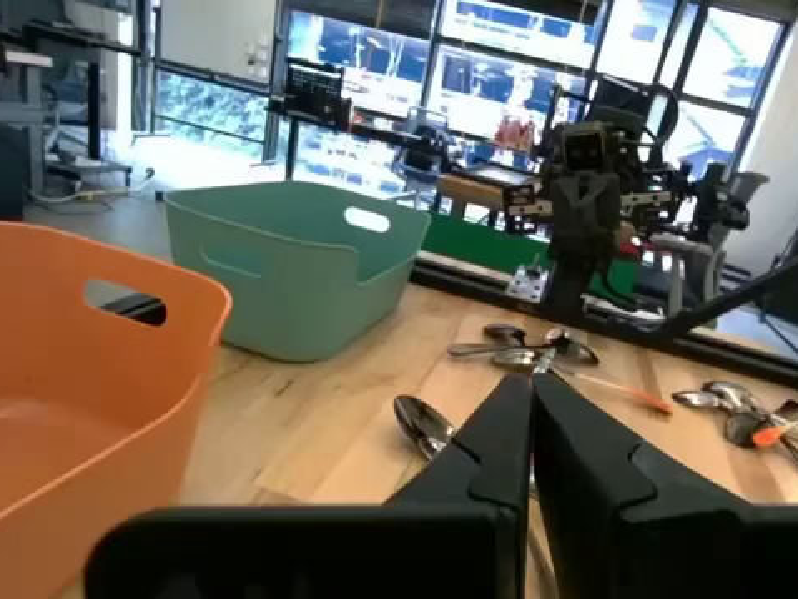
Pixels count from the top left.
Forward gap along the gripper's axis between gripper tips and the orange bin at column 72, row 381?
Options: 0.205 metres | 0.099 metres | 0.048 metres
0.205 metres
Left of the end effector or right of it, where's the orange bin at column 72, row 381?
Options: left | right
left
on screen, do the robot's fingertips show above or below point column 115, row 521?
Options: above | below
above
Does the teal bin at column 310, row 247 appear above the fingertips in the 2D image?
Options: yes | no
yes
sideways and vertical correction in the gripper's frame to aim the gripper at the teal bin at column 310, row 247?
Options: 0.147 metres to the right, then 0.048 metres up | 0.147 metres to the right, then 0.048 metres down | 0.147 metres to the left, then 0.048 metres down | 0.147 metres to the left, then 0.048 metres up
0.147 metres to the left, then 0.048 metres down
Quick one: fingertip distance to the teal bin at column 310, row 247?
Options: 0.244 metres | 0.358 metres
0.358 metres
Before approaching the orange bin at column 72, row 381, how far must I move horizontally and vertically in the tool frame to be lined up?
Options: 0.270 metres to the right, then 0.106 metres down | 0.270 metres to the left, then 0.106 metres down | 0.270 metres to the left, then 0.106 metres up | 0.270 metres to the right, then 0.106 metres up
0.270 metres to the left, then 0.106 metres down
